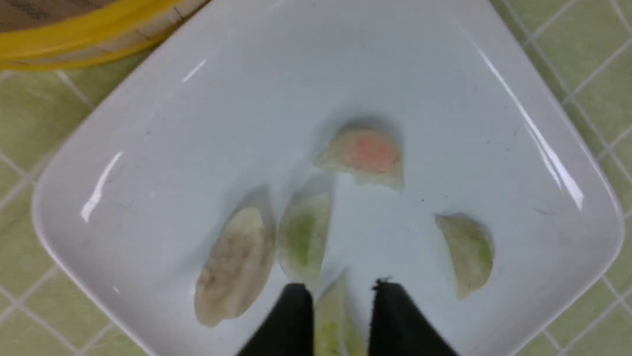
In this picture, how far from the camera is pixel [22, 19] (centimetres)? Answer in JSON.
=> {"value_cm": 22}
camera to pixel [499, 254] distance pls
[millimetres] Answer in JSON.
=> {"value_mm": 291}
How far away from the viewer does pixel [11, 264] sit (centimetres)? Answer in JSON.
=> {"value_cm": 26}
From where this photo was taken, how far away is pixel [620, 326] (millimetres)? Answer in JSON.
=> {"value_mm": 311}
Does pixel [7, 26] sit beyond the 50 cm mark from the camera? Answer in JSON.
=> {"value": false}
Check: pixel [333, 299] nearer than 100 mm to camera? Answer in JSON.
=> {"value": false}
